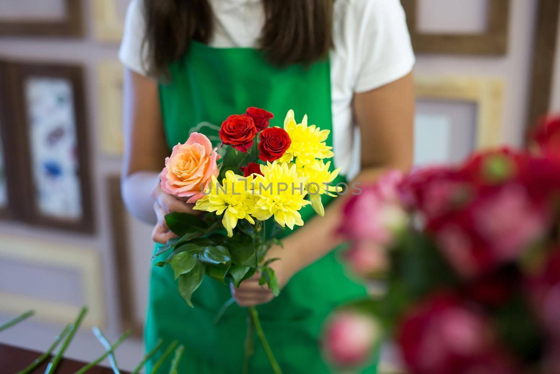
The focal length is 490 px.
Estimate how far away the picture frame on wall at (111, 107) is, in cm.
152.7
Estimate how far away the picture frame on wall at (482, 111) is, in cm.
120.2
